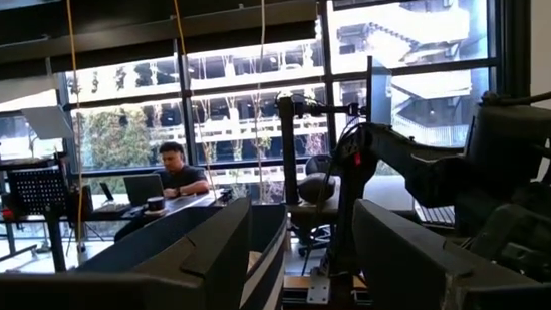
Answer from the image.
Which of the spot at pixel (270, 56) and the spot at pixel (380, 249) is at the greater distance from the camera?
The spot at pixel (270, 56).

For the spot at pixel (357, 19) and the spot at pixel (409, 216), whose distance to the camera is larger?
The spot at pixel (357, 19).

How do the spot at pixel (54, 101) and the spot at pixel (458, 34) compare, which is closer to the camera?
The spot at pixel (458, 34).

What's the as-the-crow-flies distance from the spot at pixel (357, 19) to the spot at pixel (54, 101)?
About 3.44 metres.

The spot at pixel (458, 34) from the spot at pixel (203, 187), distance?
About 2.69 metres.

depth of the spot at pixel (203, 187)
About 2.75 metres.

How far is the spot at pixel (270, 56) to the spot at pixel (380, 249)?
About 3.39 metres.

